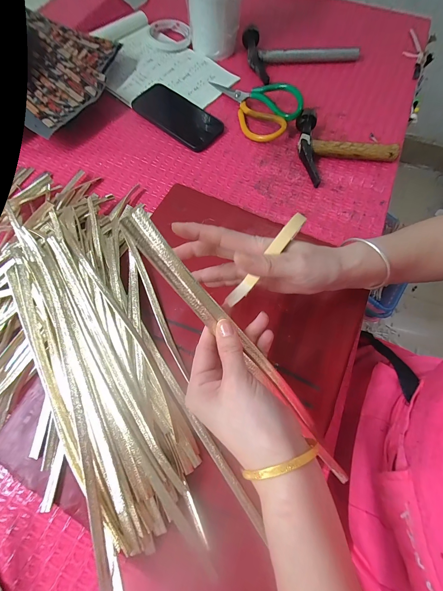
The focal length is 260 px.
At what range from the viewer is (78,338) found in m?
0.273

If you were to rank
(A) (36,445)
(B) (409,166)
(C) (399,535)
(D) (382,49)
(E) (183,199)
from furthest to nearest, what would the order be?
(B) (409,166) → (D) (382,49) → (E) (183,199) → (A) (36,445) → (C) (399,535)

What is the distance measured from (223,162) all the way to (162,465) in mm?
427

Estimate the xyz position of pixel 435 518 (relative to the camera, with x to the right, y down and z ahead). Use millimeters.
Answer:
(147, 153, 176)

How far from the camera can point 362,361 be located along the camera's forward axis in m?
0.442

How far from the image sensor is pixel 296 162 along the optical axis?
425mm

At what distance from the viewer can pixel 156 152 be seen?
0.435m

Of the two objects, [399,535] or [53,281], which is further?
[53,281]

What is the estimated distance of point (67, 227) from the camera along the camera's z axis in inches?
12.99

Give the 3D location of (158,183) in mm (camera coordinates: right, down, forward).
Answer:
(-101, -180, 413)

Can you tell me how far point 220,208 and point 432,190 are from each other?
1.664 meters

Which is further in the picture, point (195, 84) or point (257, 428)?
point (195, 84)

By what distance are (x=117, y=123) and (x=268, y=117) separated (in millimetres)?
269

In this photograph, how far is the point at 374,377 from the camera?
0.348 meters

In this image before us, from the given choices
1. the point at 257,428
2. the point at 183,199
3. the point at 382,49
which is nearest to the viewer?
the point at 257,428

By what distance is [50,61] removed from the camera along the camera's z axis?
1.469 ft

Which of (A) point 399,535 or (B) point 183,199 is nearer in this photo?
(A) point 399,535

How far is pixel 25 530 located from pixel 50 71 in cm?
65.6

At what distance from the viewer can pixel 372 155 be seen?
411mm

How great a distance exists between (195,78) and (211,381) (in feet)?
1.893

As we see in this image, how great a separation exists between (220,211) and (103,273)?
0.180 meters

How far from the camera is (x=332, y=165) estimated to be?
1.387ft

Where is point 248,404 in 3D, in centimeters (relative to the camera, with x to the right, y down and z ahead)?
(1.7, 7.0, 16.3)
